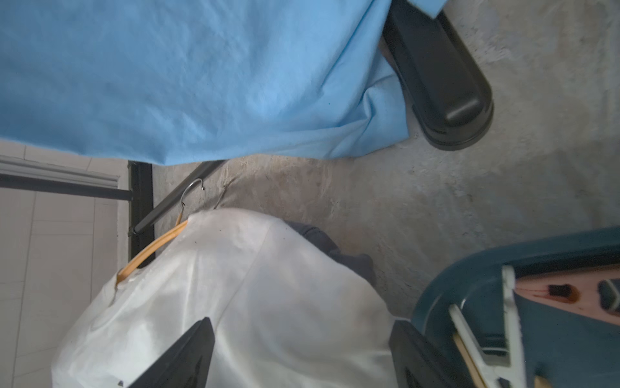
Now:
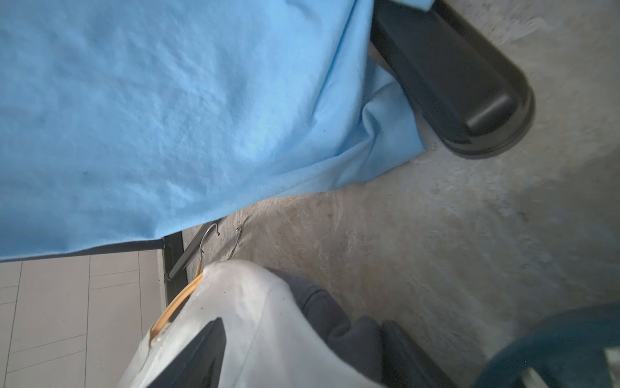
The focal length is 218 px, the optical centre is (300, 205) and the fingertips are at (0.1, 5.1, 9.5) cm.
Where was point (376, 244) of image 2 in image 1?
[355, 211]
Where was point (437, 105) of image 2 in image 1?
[426, 98]
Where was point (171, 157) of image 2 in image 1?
[189, 92]
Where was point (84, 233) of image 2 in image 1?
[101, 142]
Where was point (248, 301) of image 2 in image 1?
[247, 235]
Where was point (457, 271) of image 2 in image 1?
[417, 236]
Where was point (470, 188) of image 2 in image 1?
[437, 173]
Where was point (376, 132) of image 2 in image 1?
[372, 115]
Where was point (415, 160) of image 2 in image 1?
[399, 144]
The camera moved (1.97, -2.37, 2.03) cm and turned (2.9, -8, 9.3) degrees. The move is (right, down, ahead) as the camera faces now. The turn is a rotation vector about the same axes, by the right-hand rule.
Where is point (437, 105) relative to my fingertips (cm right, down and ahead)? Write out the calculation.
Same point in image 1: (426, 98)
Lens distortion: small
Corrected for the turn = (426, 98) rotated by (-2.9, 8, -9.3) degrees = (446, 80)
Parallax in y = 80 - 105 = -25 px
Pixels from centre = 80 - 205 = -125 px
Depth = (focal length * move down - pixels from centre * move ahead) / parallax = (218 * (-2.37) - (-125) * 2.03) / (-25) = (-516.66 - (-253.75)) / (-25) = -262.91 / (-25) = 10.5 cm
Right of the camera ~ 6.6 cm
Down from the camera ~ -4.5 cm
Offset = (right, down, depth) - fingertips = (6.6, -4.5, 10.5) - (0.1, 5.1, 9.5) = (6.5, -9.6, 1.0) cm
Would closing now pinch that exact spot? no
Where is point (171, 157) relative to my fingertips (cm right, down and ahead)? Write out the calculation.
Same point in image 1: (189, 92)
Lens distortion: small
Corrected for the turn = (189, 92) rotated by (-2.9, 8, -9.3) degrees = (213, 127)
Parallax in x = 213 - 171 = 42 px
Pixels from centre = 213 - 300 = -87 px
Depth = (focal length * move right - pixels from centre * move ahead) / parallax = (218 * 1.97 - (-87) * 2.03) / 42 = (429.46 - (-176.61)) / 42 = 606.07 / 42 = 14.4 cm
Right of the camera ~ -8.6 cm
Down from the camera ~ -3.0 cm
Offset = (right, down, depth) - fingertips = (-8.6, -3.0, 14.4) - (0.1, 5.1, 9.5) = (-8.7, -8.1, 4.9) cm
Would closing now pinch that exact spot? no
